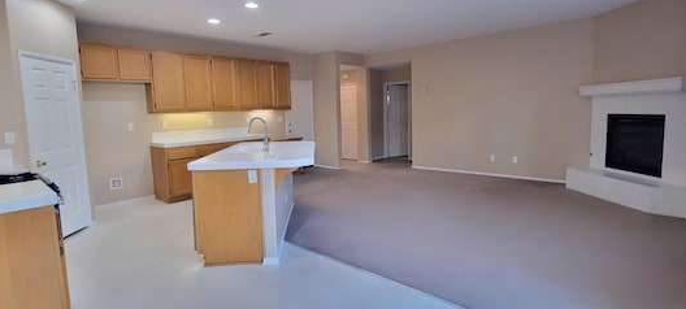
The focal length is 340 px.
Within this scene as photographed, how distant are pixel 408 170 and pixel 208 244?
4529 mm

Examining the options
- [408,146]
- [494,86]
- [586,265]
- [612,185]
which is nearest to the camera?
[586,265]

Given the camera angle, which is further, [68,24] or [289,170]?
[68,24]

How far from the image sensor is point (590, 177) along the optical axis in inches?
180

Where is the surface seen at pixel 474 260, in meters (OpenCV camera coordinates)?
(1.02, 0.82, 2.75)

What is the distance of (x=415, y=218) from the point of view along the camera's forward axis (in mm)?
3750

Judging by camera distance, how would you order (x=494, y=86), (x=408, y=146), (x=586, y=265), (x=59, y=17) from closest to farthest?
(x=586, y=265) < (x=59, y=17) < (x=494, y=86) < (x=408, y=146)

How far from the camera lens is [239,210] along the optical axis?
2713 millimetres

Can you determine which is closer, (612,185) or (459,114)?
(612,185)

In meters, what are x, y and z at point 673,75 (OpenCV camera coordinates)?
(3.54, -0.85, 3.79)

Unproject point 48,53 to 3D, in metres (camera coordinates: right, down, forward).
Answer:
(-2.87, -0.98, 3.18)

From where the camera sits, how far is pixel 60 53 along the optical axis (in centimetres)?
333

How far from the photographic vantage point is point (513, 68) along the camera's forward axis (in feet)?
18.0

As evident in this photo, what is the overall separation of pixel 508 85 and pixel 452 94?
93 cm

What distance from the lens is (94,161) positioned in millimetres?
4260

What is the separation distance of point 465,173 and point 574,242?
3117mm

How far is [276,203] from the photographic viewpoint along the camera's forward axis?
2.79 meters

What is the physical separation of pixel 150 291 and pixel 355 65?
5823 mm

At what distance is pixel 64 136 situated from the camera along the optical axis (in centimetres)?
338

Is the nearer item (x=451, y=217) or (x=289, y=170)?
(x=289, y=170)

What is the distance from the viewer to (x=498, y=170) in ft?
19.3

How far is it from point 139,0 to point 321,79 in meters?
3.97

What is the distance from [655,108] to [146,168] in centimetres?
640
